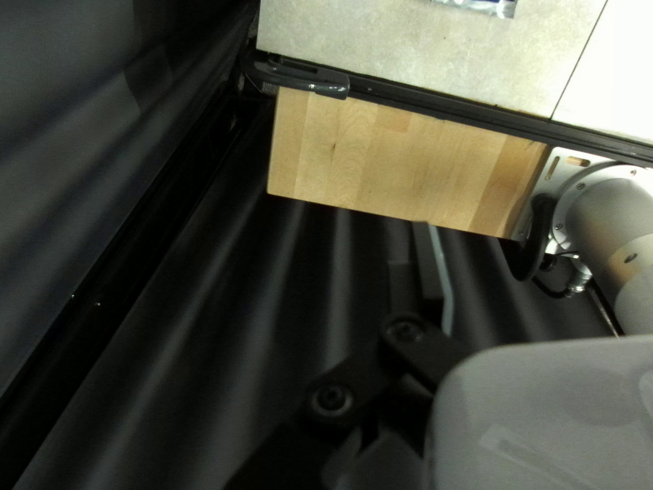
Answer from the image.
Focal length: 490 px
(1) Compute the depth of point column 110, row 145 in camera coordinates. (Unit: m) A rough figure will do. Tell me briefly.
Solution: Maybe 0.62 meters.
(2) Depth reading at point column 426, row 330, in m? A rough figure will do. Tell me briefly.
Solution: It's roughly 0.10 meters from the lens.
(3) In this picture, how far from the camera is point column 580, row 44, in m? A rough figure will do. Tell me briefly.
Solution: That's 0.45 meters.
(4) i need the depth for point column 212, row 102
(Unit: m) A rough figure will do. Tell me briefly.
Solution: Approximately 1.24 meters.
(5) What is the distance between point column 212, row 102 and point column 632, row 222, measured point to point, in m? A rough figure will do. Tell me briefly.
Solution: Close to 1.04 meters.
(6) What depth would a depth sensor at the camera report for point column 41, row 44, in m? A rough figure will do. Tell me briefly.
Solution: It's roughly 0.41 meters from the lens.
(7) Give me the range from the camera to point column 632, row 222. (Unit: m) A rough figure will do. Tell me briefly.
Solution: That's 0.43 meters.
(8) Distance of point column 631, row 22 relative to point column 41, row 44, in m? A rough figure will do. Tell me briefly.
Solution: They're about 0.51 meters apart.
